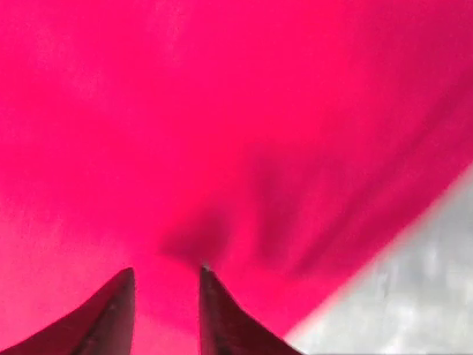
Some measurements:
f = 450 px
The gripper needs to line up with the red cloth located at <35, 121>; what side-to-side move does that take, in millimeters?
Left: 37 mm.
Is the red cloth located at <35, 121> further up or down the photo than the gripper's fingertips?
Up.
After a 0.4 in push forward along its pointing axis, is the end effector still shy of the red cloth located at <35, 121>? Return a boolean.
True
